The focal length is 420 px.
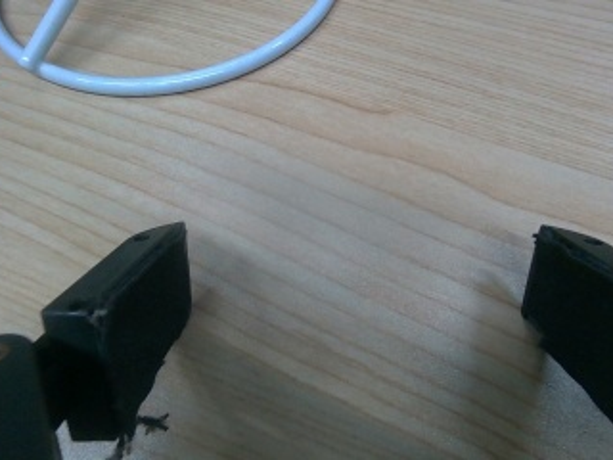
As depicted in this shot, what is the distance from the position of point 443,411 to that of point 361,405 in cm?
2.4

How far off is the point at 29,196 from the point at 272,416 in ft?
0.394

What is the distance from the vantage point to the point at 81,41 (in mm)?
184

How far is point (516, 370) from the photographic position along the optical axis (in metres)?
0.104

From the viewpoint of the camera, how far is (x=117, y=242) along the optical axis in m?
0.146

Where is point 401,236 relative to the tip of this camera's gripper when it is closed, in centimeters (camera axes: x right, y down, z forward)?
(2.0, -0.4, 2.6)

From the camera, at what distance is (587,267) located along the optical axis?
0.076 metres

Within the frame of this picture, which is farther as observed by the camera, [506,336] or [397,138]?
[397,138]

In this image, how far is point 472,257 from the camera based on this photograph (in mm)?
133

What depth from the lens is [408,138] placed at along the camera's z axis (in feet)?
0.496

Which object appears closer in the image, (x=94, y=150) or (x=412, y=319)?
(x=412, y=319)

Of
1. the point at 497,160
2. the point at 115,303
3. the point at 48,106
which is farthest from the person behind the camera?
the point at 48,106

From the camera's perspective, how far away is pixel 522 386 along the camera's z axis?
0.101 meters

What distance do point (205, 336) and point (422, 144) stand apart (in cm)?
9.8

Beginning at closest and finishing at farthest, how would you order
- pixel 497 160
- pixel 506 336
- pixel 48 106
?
pixel 506 336 → pixel 497 160 → pixel 48 106

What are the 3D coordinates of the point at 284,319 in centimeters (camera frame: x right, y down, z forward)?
(-0.7, 2.8, 13.2)

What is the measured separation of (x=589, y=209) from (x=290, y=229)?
100 mm

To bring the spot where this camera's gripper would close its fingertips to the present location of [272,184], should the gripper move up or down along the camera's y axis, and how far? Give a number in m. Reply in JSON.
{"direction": "up", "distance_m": 0.022}

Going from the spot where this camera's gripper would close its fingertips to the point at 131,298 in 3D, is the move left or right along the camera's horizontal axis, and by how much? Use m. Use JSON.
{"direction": "left", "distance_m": 0.042}

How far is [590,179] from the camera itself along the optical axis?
140 millimetres

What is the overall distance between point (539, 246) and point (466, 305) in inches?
1.70

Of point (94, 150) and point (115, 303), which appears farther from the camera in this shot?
point (94, 150)

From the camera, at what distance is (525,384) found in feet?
0.328

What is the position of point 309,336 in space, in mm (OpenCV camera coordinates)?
(1, 33, 130)

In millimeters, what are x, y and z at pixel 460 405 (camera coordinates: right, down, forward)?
(45, 51, 120)

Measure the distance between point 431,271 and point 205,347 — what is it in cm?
7.3

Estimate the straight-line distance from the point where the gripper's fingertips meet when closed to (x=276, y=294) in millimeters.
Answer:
34
